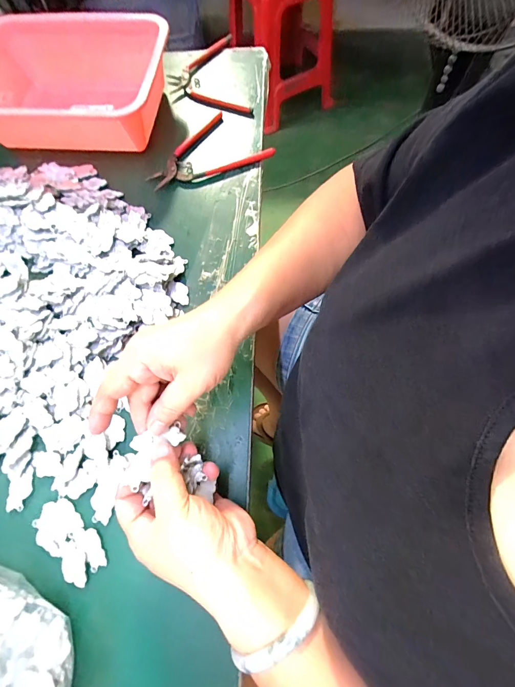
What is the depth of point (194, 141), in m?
0.410
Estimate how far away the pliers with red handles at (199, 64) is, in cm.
46.7
